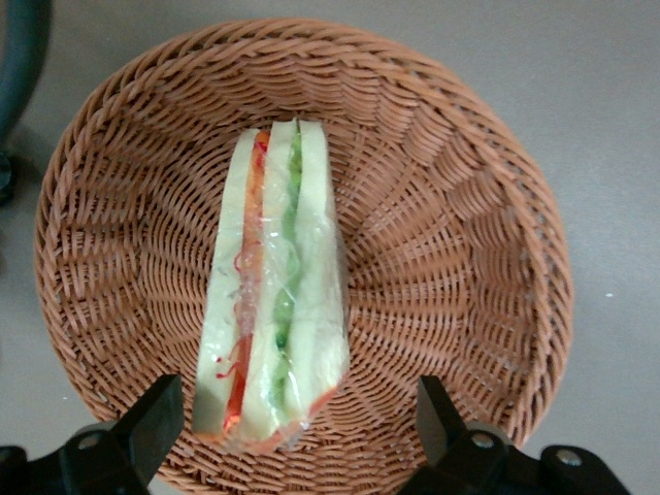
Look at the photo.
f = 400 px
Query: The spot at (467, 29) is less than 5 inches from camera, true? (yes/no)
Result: no
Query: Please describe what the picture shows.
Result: The picture shows, from above, a wrapped sandwich with red and green fillings lying in a round woven basket on a grey surface, with two dark gripper fingers at the bottom edge.
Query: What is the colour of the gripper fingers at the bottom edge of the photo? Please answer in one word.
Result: Black
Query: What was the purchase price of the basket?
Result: The purchase price of the basket cannot be determined from the photo.
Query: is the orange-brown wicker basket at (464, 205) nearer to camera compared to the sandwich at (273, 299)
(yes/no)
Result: no
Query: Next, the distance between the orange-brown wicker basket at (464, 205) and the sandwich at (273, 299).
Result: ~4.6 inches
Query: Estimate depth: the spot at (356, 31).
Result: ~6.7 inches
